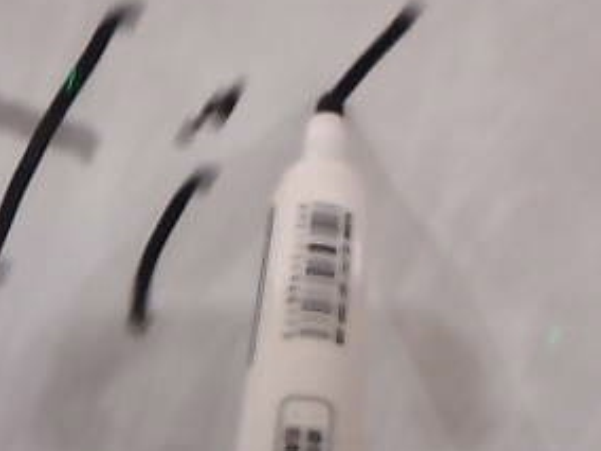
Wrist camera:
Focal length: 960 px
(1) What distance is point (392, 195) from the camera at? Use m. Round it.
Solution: 0.16
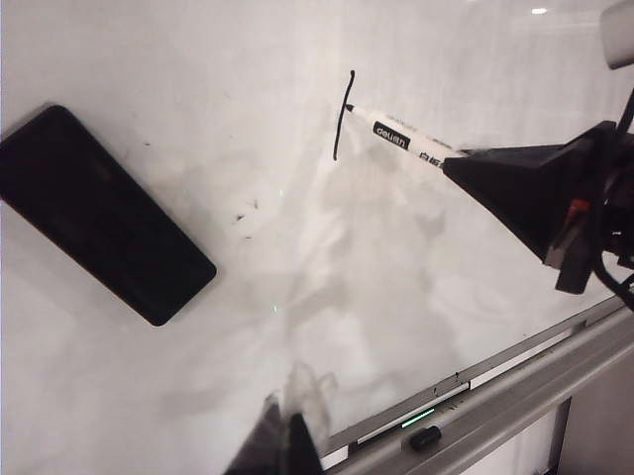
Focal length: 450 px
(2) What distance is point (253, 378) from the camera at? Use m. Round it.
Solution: 0.34
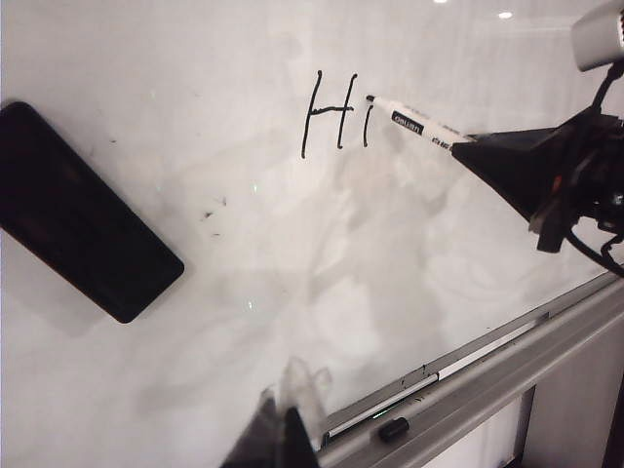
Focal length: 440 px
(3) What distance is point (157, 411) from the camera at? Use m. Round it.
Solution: 0.31
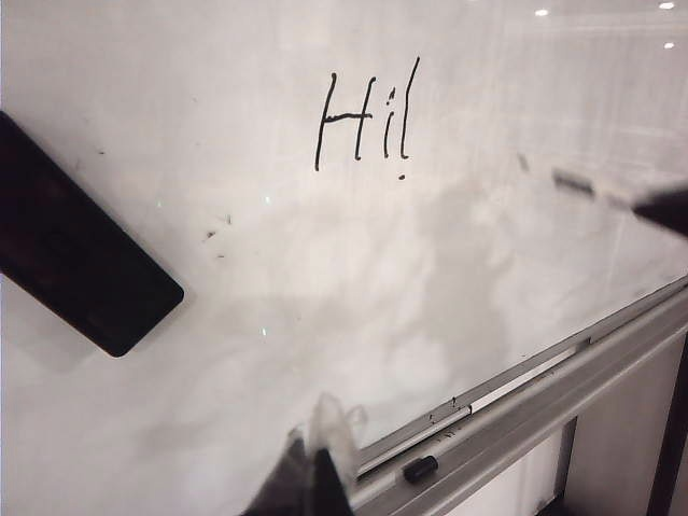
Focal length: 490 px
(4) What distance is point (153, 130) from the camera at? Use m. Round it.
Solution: 0.26
